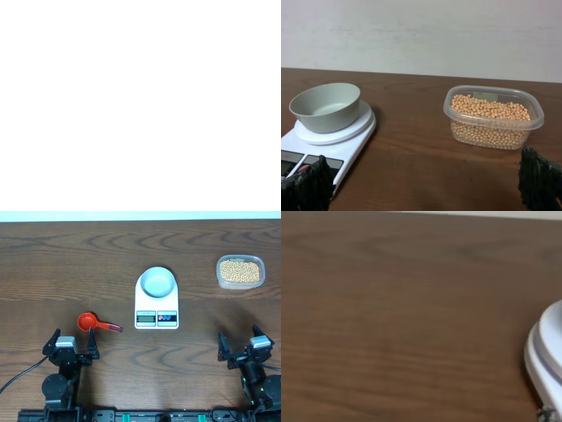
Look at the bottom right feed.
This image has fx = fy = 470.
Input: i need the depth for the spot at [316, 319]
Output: 39.8 centimetres
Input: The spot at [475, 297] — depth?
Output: 47.0 centimetres
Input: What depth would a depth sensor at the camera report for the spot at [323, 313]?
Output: 40.8 centimetres
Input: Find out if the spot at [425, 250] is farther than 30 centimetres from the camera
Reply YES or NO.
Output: YES
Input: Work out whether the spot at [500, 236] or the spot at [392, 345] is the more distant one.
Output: the spot at [500, 236]
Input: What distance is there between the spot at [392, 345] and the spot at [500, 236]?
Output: 26.2 centimetres
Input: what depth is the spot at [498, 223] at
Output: 62.6 centimetres
